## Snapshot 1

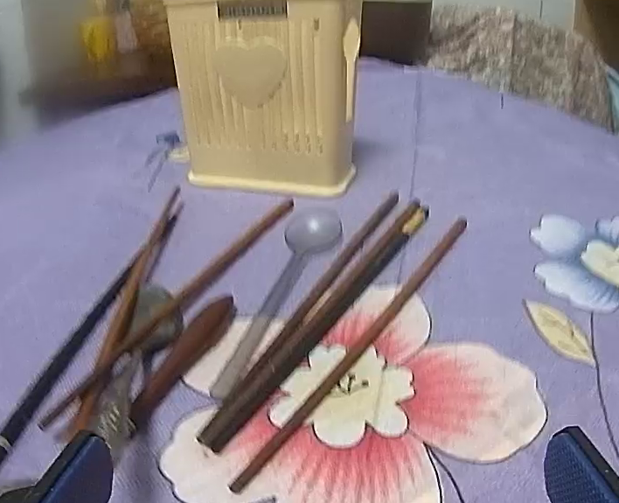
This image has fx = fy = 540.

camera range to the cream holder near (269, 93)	38 centimeters
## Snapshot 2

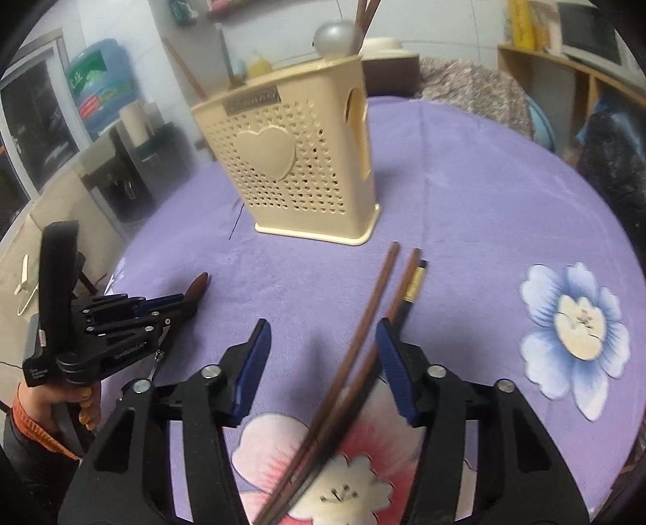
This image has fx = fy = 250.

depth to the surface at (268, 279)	22 centimeters
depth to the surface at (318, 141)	15 centimeters
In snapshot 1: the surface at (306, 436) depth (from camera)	21 centimeters
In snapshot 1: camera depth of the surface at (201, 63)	38 centimeters
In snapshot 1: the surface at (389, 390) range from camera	23 centimeters
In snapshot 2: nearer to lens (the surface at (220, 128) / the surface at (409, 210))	the surface at (220, 128)
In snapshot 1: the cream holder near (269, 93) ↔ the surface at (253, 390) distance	23 centimeters
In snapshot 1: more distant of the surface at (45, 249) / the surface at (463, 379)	the surface at (45, 249)
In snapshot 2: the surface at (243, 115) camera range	16 centimeters
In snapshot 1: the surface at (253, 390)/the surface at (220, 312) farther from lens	the surface at (220, 312)
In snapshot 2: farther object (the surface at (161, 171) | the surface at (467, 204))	the surface at (161, 171)
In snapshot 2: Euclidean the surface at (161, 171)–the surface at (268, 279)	92 centimeters
